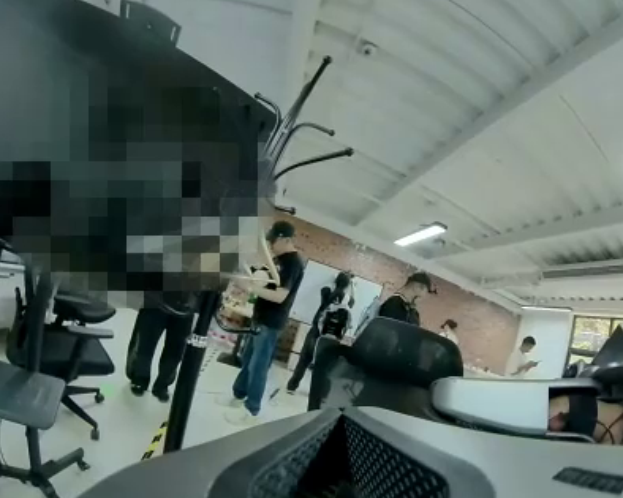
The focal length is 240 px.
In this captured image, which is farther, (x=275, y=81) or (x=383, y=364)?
(x=275, y=81)

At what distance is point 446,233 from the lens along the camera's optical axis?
378.7 cm

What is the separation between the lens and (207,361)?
109.15 inches

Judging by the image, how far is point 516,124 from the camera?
4.761 feet

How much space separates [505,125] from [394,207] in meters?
2.327

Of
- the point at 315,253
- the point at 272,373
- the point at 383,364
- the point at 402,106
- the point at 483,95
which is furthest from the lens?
the point at 315,253

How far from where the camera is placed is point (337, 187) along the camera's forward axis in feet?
12.286

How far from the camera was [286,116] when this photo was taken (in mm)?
631

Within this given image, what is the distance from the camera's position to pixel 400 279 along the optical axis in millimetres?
4523

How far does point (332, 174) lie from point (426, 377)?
10.572ft

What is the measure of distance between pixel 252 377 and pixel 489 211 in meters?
3.418

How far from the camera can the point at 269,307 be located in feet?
6.262

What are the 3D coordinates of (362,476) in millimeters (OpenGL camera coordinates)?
(18, -89, -67)

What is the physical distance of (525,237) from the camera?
100.64 inches

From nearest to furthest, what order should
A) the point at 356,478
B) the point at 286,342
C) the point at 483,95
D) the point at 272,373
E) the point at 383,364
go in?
the point at 356,478, the point at 383,364, the point at 483,95, the point at 272,373, the point at 286,342

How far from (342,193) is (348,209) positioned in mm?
505

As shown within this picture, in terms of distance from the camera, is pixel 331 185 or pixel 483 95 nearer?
pixel 483 95

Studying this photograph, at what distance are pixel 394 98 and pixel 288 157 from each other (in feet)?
5.954

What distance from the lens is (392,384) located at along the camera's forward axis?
24.46 inches

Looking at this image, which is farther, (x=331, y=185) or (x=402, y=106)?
(x=331, y=185)

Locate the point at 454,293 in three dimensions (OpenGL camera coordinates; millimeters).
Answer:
(3122, -916, -4576)

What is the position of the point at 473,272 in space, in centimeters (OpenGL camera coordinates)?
(375.7, -47.1, -477.2)

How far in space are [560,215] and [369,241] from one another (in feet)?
10.474
